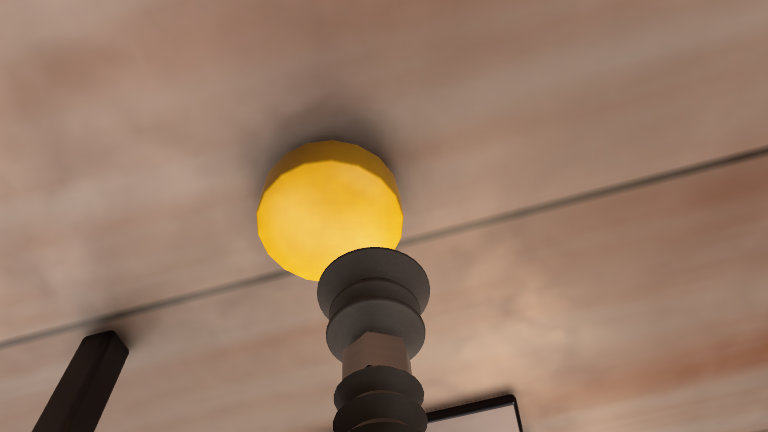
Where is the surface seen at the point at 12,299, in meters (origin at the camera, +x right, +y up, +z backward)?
(-0.118, -0.027, -0.178)

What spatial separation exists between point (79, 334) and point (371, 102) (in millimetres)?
127

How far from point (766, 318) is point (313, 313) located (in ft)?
0.531

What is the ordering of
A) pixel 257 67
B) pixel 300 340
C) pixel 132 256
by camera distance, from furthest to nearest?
pixel 300 340 → pixel 132 256 → pixel 257 67

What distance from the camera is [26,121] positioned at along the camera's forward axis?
0.147 meters

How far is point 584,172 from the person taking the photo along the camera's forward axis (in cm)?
16.5

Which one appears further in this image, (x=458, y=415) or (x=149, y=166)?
(x=458, y=415)

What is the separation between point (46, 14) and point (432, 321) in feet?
0.465

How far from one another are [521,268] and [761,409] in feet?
0.441

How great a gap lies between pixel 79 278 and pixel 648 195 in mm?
178

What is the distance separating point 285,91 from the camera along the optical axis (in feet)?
0.481

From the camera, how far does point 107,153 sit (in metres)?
0.153

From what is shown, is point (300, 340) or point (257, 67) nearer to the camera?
point (257, 67)

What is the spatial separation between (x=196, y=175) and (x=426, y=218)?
0.068 meters

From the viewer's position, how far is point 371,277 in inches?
4.55

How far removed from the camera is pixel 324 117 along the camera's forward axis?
151 mm

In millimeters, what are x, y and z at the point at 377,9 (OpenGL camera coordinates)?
(-2, 50, -137)

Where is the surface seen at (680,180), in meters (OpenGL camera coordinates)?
(0.089, 0.011, -0.168)

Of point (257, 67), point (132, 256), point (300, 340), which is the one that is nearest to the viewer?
point (257, 67)

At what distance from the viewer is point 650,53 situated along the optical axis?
147 mm

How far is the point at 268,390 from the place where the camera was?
0.679 feet

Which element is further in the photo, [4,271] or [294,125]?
[4,271]

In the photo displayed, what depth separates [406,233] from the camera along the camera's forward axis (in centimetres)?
17.3
